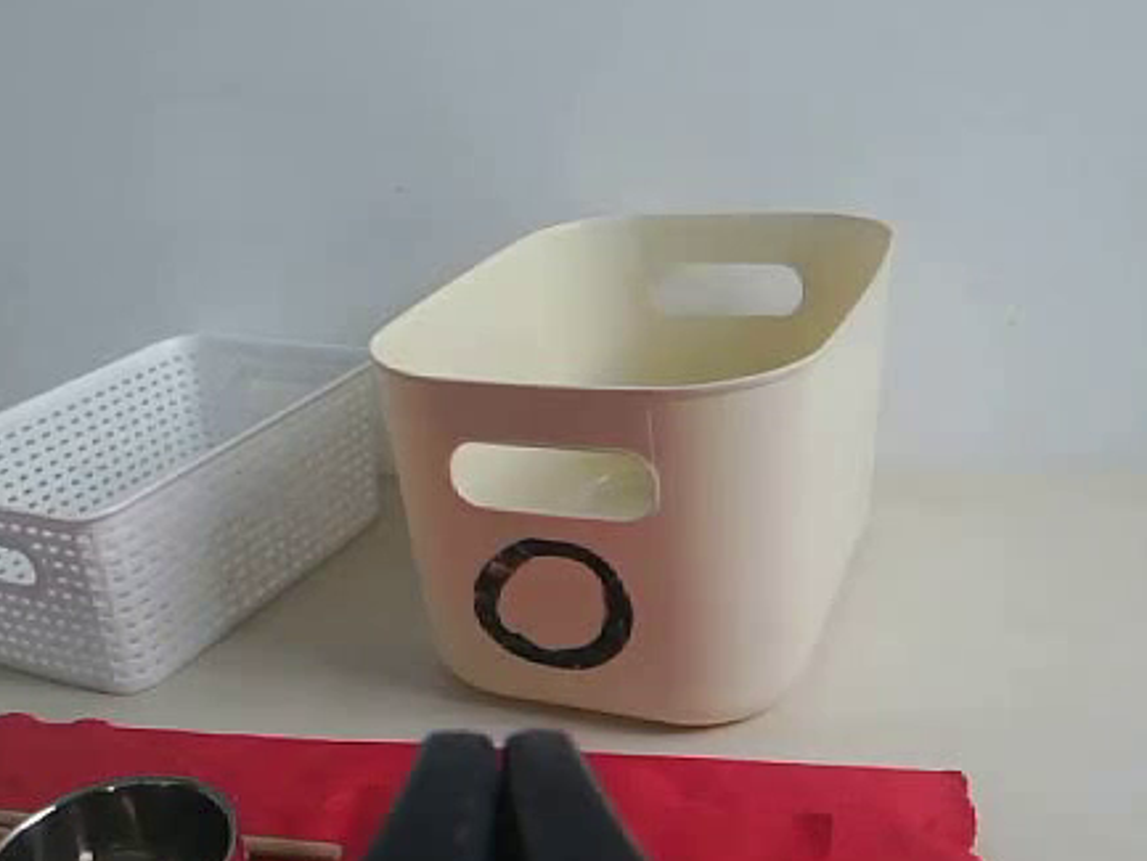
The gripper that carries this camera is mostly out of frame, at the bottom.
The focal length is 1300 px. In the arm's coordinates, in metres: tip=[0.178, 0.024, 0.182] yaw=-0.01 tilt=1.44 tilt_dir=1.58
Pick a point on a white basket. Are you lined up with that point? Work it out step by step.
White basket: at (109, 523)
Where the gripper would land if it went straight down: below the picture
Gap right in the picture: about -0.166 m
Gap up in the picture: about 0.348 m
Picture right, in the arm's axes = (cos(yaw), sin(yaw)) = (cos(-0.01), sin(-0.01)) = (1.000, -0.010)
Picture up, in the arm's axes = (-sin(yaw), cos(yaw)) = (0.010, 1.000)
Move = gap right * picture right + gap up * picture up = -0.166 * (1.000, -0.010) + 0.348 * (0.010, 1.000) = (-0.163, 0.350) m
Target = tip + move = (0.178, 0.024) + (-0.163, 0.350) = (0.015, 0.374) m
Distance to move = sqrt((-0.163)^2 + 0.350^2) = 0.386 m
Lined up (within 0.02 m)? 0.386 >= 0.02, so no
